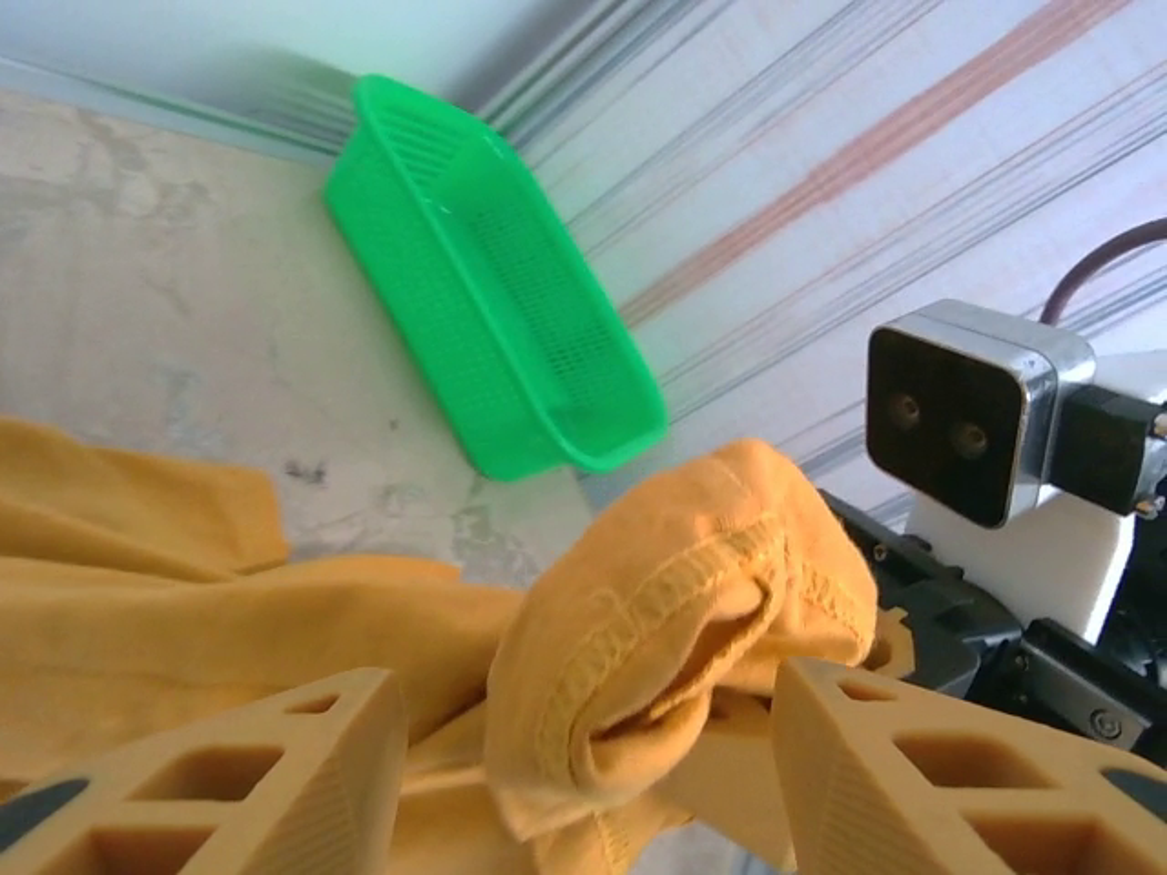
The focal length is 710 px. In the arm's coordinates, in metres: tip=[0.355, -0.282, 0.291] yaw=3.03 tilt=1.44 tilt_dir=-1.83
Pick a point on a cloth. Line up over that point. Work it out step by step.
Cloth: pixel (653, 618)
Where the gripper would land: (562, 701)
Error right in the picture ≈ 0.004 m
Error up in the picture ≈ 0.010 m
Picture right, in the arm's axes = (cos(yaw), sin(yaw)) = (cos(3.03), sin(3.03)) = (-0.994, 0.111)
Picture up, in the arm's axes = (-sin(yaw), cos(yaw)) = (-0.111, -0.994)
Move = error right * picture right + error up * picture up = 0.004 * (-0.994, 0.111) + 0.010 * (-0.111, -0.994) = (-0.005, -0.009) m
Target = tip + move = (0.355, -0.282) + (-0.005, -0.009) = (0.350, -0.291) m
Length of the move = sqrt((-0.005)^2 + (-0.009)^2) = 0.010 m
Lined up before moving (within 0.02 m)? 0.010 < 0.02, so yes
